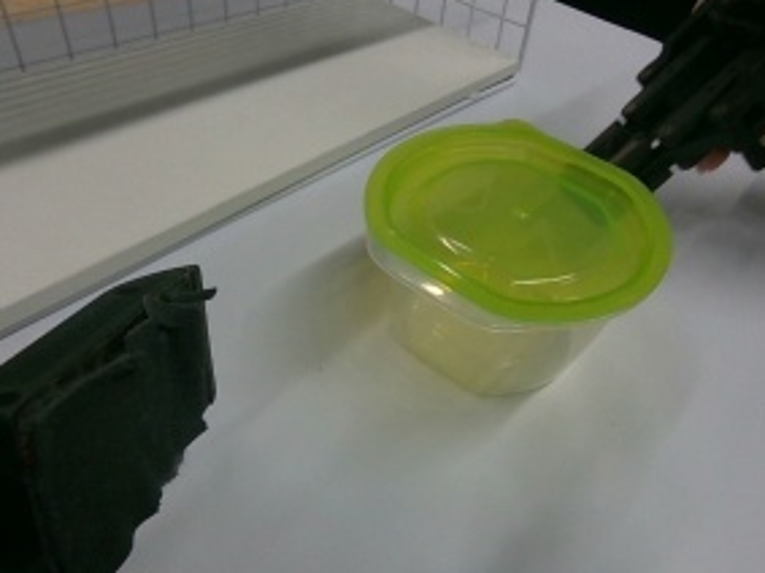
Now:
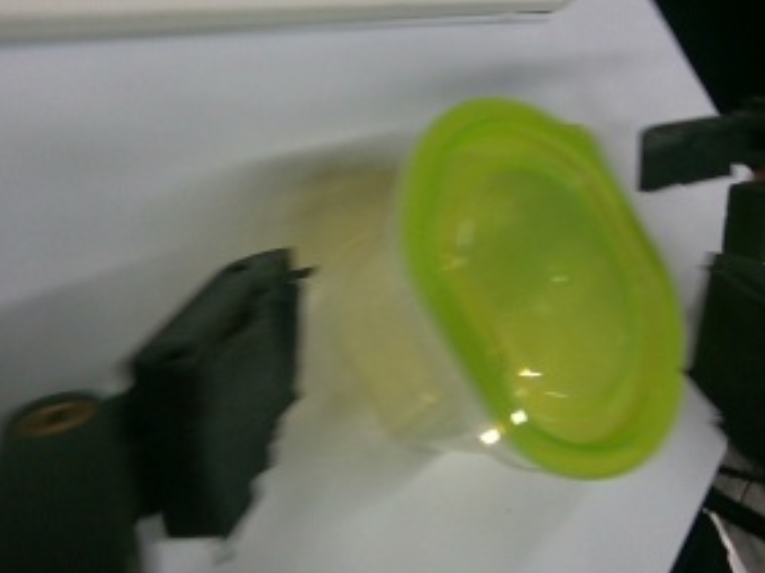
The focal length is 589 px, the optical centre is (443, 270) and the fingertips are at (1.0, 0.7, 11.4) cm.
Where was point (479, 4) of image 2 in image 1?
[442, 99]
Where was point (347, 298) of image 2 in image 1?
[403, 318]
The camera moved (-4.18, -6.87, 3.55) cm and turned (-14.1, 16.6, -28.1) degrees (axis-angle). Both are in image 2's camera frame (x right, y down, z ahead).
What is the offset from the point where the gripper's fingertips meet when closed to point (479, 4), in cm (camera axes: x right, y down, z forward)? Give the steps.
In image 1: (442, 99)
Lens distortion: small
With the camera's turn undone = (442, 99) rotated by (14.1, -16.6, 28.1) degrees = (396, -96)
Shift in y = -96 − 4 = -100 px
Pixels from centre = -96 − 270 = -366 px
Depth = (focal length × move down − pixels from centre × move ahead) ÷ shift = (589 × (-6.87) − (-366) × 3.55) ÷ (-100) = (-4046.43 − (-1299.3)) ÷ (-100) = -2747.13 ÷ (-100) = 27.5 cm
Right of the camera = (x − centre x) × depth ÷ focal length = (479 − 443) × 27.5 ÷ 589 = 1.7 cm
Down from the camera = (y − centre y) × depth ÷ focal length = (4 − 270) × 27.5 ÷ 589 = -12.4 cm
From the fingertips = (right, down, depth) − fingertips = (1.7, -12.4, 27.5) − (1.0, 0.7, 11.4) = (0.7, -13.1, 16.1) cm
Between the fingers? no
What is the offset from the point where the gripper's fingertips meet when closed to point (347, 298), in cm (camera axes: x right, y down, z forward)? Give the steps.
In image 1: (403, 318)
Lens distortion: small
With the camera's turn undone = (403, 318) rotated by (14.1, -16.6, 28.1) degrees = (244, 105)
Shift in y = 105 − 298 = -193 px
Pixels from centre = 105 − 270 = -165 px
Depth = (focal length × move down − pixels from centre × move ahead) ÷ shift = (589 × (-6.87) − (-165) × 3.55) ÷ (-193) = (-4046.43 − (-585.75)) ÷ (-193) = -3460.68 ÷ (-193) = 17.9 cm
Right of the camera = (x − centre x) × depth ÷ focal length = (347 − 443) × 17.9 ÷ 589 = -2.9 cm
Down from the camera = (y − centre y) × depth ÷ focal length = (298 − 270) × 17.9 ÷ 589 = 0.9 cm
From the fingertips = (right, down, depth) − fingertips = (-2.9, 0.9, 17.9) − (1.0, 0.7, 11.4) = (-3.9, 0.2, 6.5) cm
Between the fingers? no
